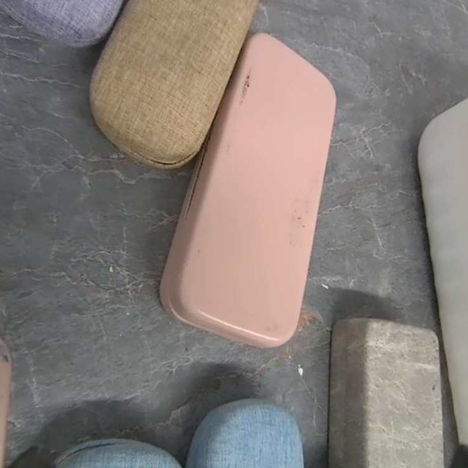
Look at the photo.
Measure longest side of the pink case at (235, 271). Measure in inches. Answer in JSON. -> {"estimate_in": 6.3}
